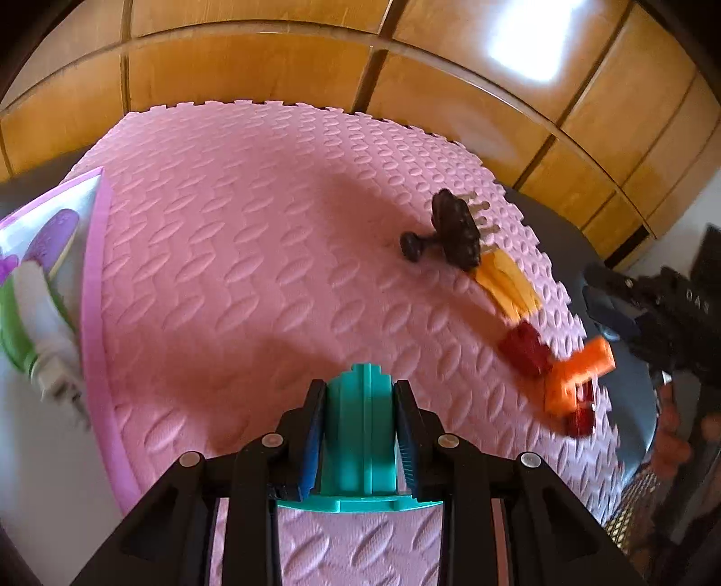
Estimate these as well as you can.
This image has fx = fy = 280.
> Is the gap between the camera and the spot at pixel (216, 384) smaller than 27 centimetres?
Yes
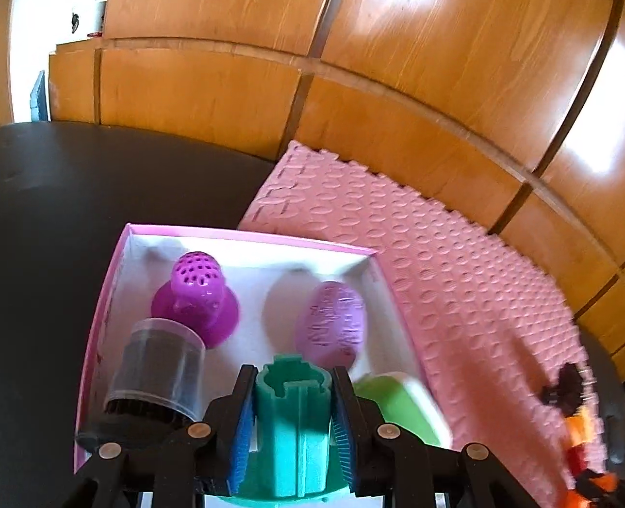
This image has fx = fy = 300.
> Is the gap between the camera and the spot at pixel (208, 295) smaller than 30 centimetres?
Yes
